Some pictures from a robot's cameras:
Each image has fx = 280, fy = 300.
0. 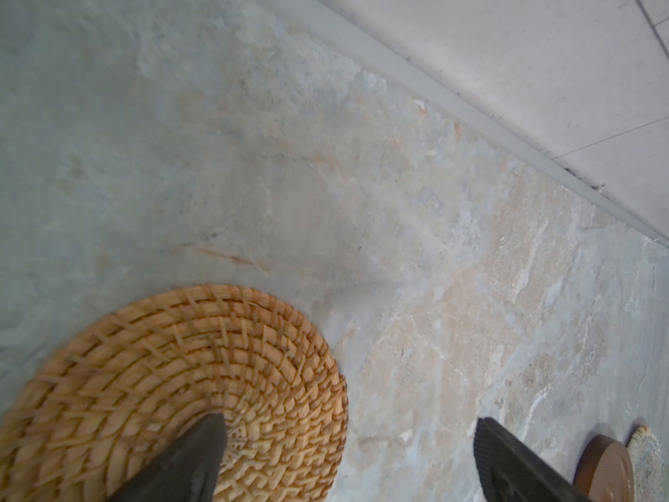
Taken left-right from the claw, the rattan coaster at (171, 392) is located 0.059 m left.
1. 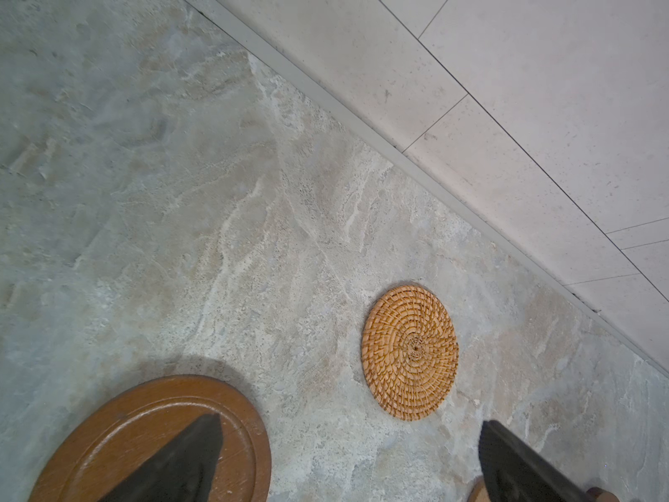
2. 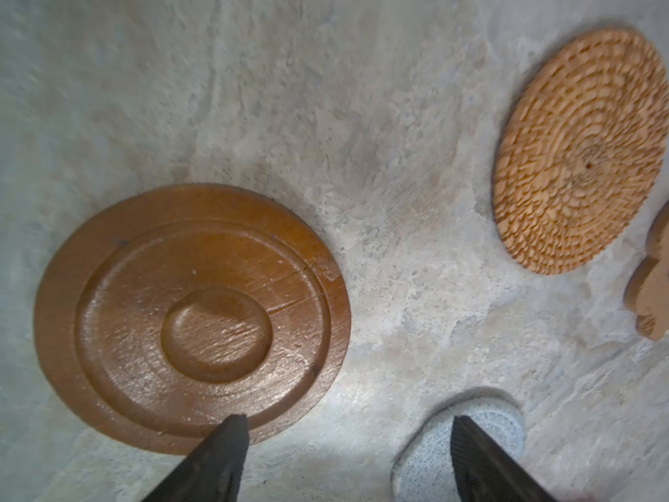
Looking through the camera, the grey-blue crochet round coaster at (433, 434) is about 0.173 m away.
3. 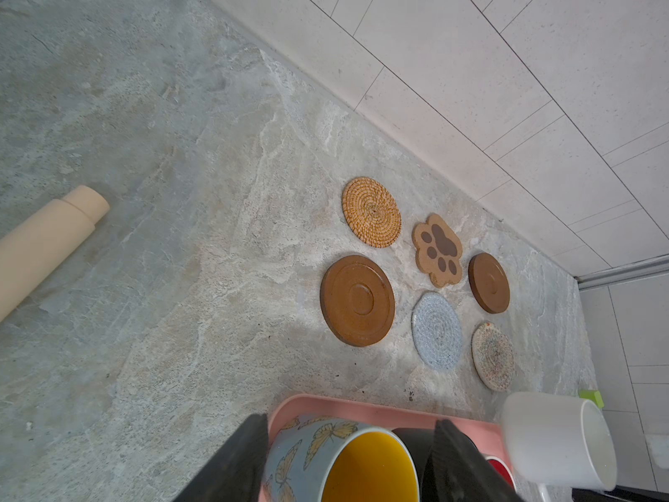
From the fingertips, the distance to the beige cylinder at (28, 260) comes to 0.256 m.
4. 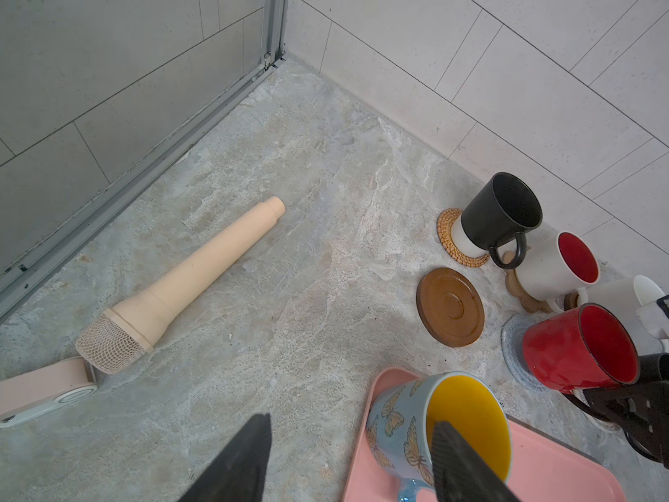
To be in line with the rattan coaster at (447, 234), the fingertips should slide 0.166 m right.
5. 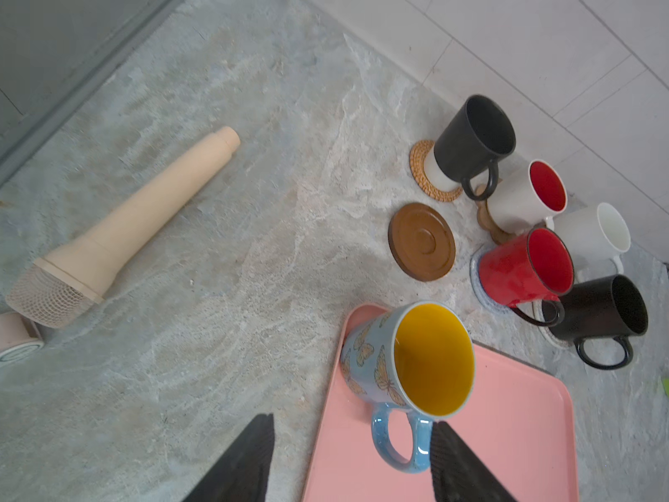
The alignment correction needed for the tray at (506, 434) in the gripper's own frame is 0.211 m right and 0.269 m down.
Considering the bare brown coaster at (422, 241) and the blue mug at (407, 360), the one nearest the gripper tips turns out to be the blue mug.
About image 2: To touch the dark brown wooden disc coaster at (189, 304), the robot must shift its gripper 0.062 m left, 0.026 m up and 0.031 m forward.
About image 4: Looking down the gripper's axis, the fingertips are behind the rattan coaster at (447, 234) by 0.379 m.
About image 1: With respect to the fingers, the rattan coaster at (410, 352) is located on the right.
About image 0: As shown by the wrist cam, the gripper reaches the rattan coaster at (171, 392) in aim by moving up.
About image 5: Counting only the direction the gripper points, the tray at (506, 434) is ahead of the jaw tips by 0.179 m.
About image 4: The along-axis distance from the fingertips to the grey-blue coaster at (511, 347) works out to 0.261 m.
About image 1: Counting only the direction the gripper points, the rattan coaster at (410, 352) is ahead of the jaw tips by 0.129 m.
